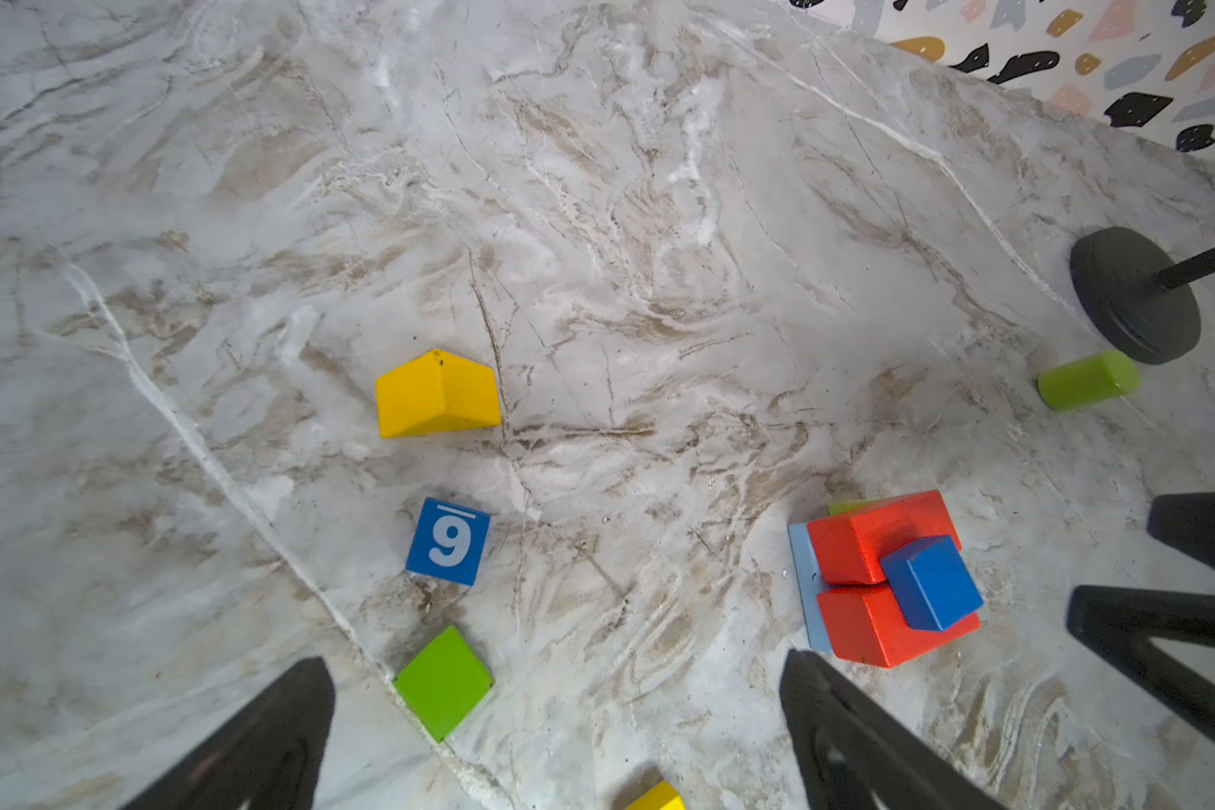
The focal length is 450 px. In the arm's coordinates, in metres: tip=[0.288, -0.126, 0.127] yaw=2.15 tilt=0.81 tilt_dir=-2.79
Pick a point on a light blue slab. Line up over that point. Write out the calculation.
Light blue slab: pixel (806, 589)
Where the gripper would land: (493, 635)
Error right in the picture ~ 0.164 m
Error up in the picture ~ 0.017 m
Picture right, in the arm's axes = (cos(yaw), sin(yaw)) = (cos(2.15), sin(2.15)) = (-0.547, 0.837)
Picture up, in the arm's axes = (-sin(yaw), cos(yaw)) = (-0.837, -0.547)
Move = error right * picture right + error up * picture up = 0.164 * (-0.547, 0.837) + 0.017 * (-0.837, -0.547) = (-0.104, 0.128) m
New position = tip + move = (0.288, -0.126) + (-0.104, 0.128) = (0.184, 0.002) m
Distance to move = sqrt((-0.104)**2 + 0.128**2) = 0.165 m
Lined up already (within 0.02 m)? 0.165 >= 0.02, so no
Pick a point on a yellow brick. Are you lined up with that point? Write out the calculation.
Yellow brick: pixel (439, 394)
Where the gripper would land: (493, 635)
Error right in the picture ~ -0.032 m
Error up in the picture ~ 0.094 m
Picture right, in the arm's axes = (cos(yaw), sin(yaw)) = (cos(2.15), sin(2.15)) = (-0.547, 0.837)
Picture up, in the arm's axes = (-sin(yaw), cos(yaw)) = (-0.837, -0.547)
Move = error right * picture right + error up * picture up = -0.032 * (-0.547, 0.837) + 0.094 * (-0.837, -0.547) = (-0.061, -0.078) m
New position = tip + move = (0.288, -0.126) + (-0.061, -0.078) = (0.227, -0.204) m
Distance to move = sqrt((-0.061)**2 + (-0.078)**2) = 0.099 m
Lined up (within 0.02 m)? 0.099 >= 0.02, so no
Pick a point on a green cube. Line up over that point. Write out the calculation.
Green cube: pixel (444, 681)
Where the gripper would land: (493, 635)
Error right in the picture ~ -0.020 m
Error up in the picture ~ -0.014 m
Picture right, in the arm's axes = (cos(yaw), sin(yaw)) = (cos(2.15), sin(2.15)) = (-0.547, 0.837)
Picture up, in the arm's axes = (-sin(yaw), cos(yaw)) = (-0.837, -0.547)
Move = error right * picture right + error up * picture up = -0.020 * (-0.547, 0.837) + (-0.014) * (-0.837, -0.547) = (0.023, -0.009) m
New position = tip + move = (0.288, -0.126) + (0.023, -0.009) = (0.311, -0.135) m
Distance to move = sqrt(0.023**2 + (-0.009)**2) = 0.025 m
Lined up already (within 0.02 m)? 0.025 >= 0.02, so no
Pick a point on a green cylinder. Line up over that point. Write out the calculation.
Green cylinder: pixel (1085, 379)
Where the gripper would land: (493, 635)
Error right in the picture ~ 0.390 m
Error up in the picture ~ 0.143 m
Picture right, in the arm's axes = (cos(yaw), sin(yaw)) = (cos(2.15), sin(2.15)) = (-0.547, 0.837)
Picture up, in the arm's axes = (-sin(yaw), cos(yaw)) = (-0.837, -0.547)
Move = error right * picture right + error up * picture up = 0.390 * (-0.547, 0.837) + 0.143 * (-0.837, -0.547) = (-0.333, 0.248) m
New position = tip + move = (0.288, -0.126) + (-0.333, 0.248) = (-0.045, 0.122) m
Distance to move = sqrt((-0.333)**2 + 0.248**2) = 0.415 m
Lined up already (within 0.02 m)? 0.415 >= 0.02, so no
